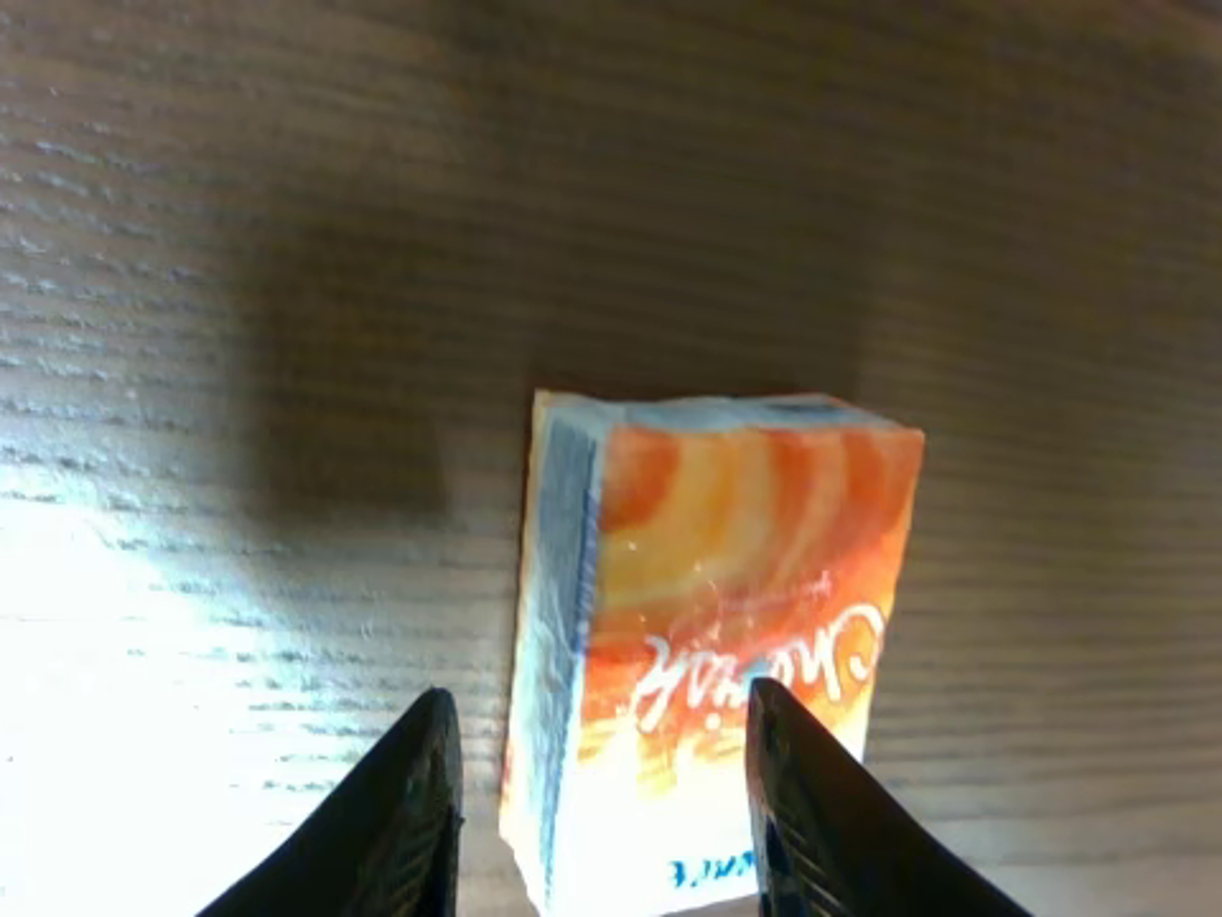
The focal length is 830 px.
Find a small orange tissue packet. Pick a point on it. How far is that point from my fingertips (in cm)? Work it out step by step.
Where the fingertips would meet: at (586, 758), depth ≈ 9.5 cm
Small orange tissue packet: at (716, 508), depth ≈ 10.4 cm
Ahead = object depth - fingertip depth = 10.4 - 9.5 = 0.9 cm
Right of the fingertips ≈ 1.6 cm
Down from the fingertips ≈ -2.8 cm
Distance = sqrt(ahead^2 + right^2 + down^2) = sqrt(0.9^2 + 1.6^2 + (-2.8)^2) = 3.3 cm
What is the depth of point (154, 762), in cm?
11.6
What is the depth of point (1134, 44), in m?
0.145
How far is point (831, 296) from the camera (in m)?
0.136
